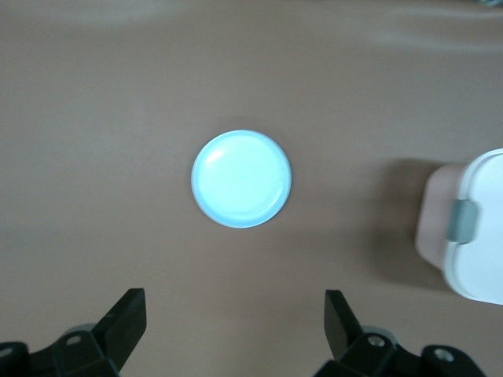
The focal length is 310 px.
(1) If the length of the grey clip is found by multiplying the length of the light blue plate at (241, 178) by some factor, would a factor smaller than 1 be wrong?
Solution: No.
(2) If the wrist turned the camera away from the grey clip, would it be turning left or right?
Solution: Left.
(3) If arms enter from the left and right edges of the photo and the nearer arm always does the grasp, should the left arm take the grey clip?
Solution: No.
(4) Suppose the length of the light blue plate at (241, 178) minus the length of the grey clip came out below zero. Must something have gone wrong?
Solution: Yes.
